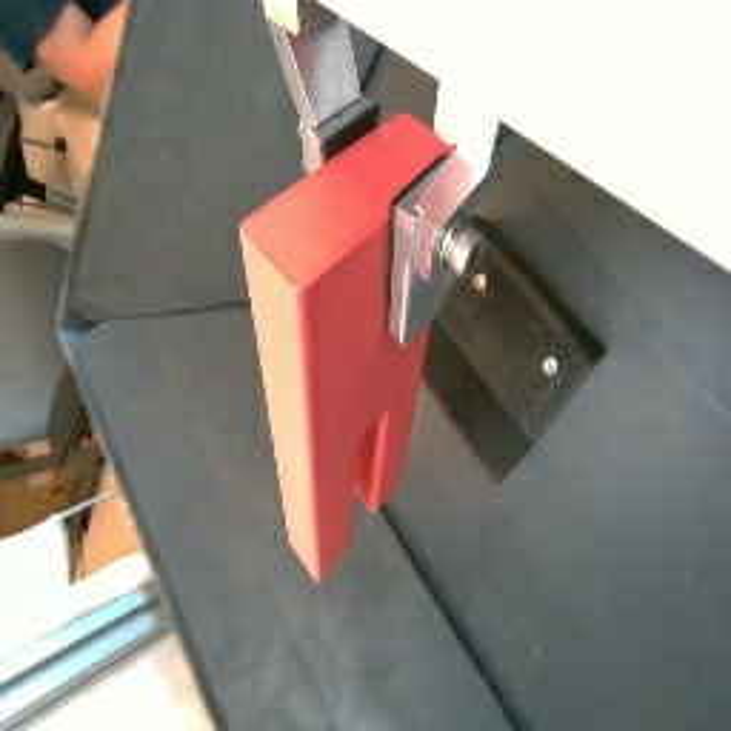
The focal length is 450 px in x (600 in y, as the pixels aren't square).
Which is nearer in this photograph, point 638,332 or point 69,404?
point 638,332

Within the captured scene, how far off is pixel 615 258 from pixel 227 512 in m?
0.39

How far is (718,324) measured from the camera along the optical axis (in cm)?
29.0

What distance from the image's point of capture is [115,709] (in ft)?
1.43

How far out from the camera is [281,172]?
465 mm

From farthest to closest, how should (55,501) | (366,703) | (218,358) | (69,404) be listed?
(55,501)
(69,404)
(218,358)
(366,703)

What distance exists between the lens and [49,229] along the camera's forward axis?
1337 millimetres

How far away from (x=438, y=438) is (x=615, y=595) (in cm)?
16.5

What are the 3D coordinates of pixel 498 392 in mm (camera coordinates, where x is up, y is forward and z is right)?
(-17, 372, 118)

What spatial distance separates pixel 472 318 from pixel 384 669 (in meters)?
0.25

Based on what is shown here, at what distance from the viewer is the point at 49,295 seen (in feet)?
4.33

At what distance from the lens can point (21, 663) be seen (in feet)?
1.28

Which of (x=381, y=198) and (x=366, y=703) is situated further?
(x=366, y=703)

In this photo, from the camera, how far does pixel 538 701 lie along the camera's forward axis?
37.6cm

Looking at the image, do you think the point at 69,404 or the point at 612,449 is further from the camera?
the point at 69,404

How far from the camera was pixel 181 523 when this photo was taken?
453 millimetres

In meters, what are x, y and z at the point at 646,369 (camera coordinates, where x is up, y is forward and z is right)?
(-0.002, 0.315, 0.206)

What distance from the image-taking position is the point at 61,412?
3.323 ft

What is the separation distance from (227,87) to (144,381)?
0.26 metres

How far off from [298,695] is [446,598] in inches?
5.94

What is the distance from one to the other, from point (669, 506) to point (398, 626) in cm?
23.4

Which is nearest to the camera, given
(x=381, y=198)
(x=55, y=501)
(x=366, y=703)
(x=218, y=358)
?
(x=381, y=198)

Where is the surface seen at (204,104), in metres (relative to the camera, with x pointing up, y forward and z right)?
(0.195, 0.439, -0.152)
